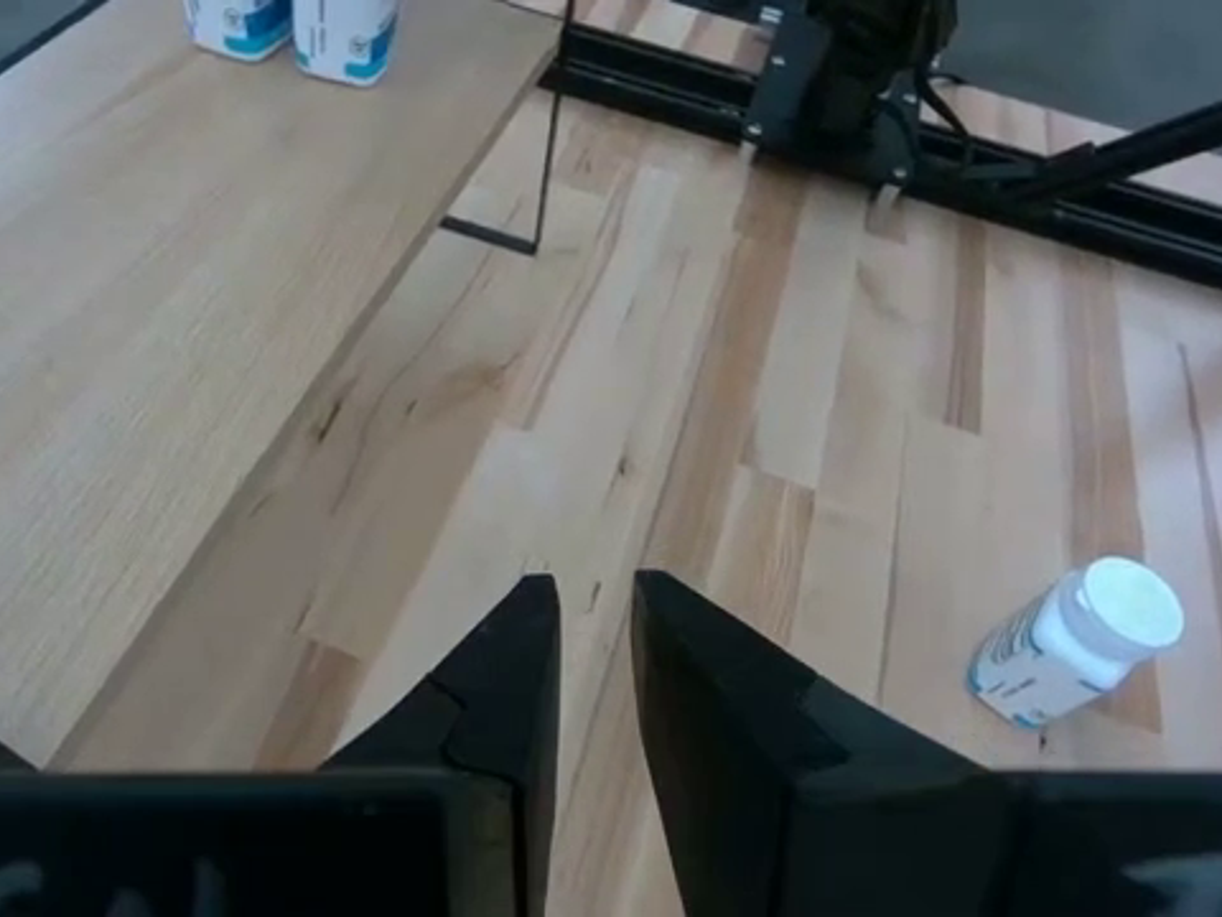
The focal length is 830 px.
depth of the stubby translucent white bottle at (1101, 625)
Give it in cm.
about 32.1 centimeters
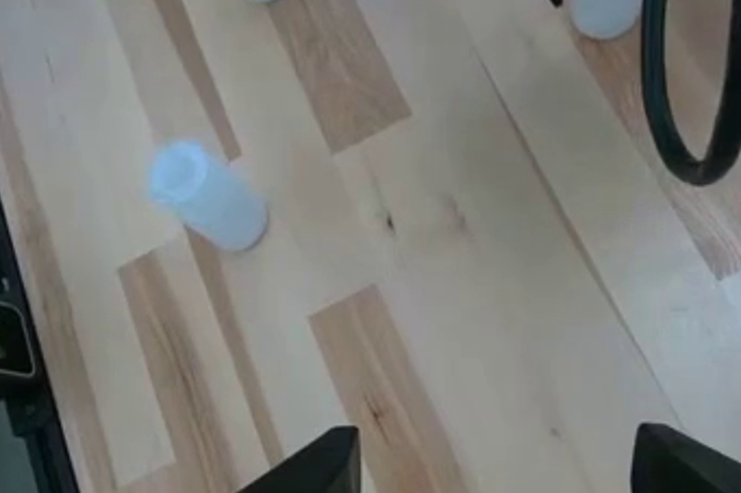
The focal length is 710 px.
depth of the bottle at (201, 192)
Give it in cm.
about 30.9 centimeters
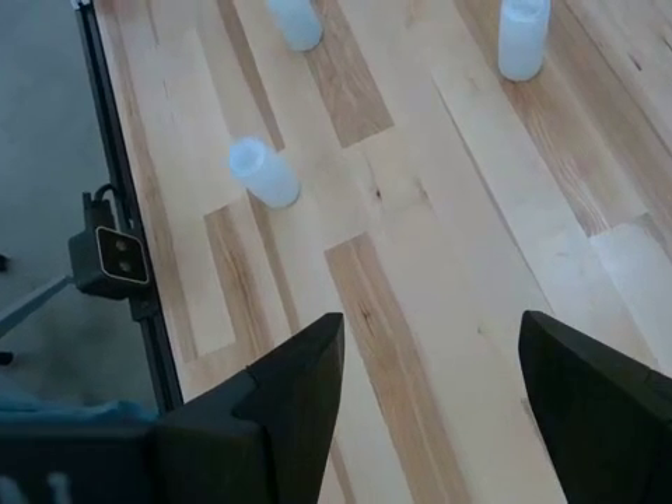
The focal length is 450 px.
depth of the bottle at (524, 42)
Give it in cm.
about 31.2 centimeters
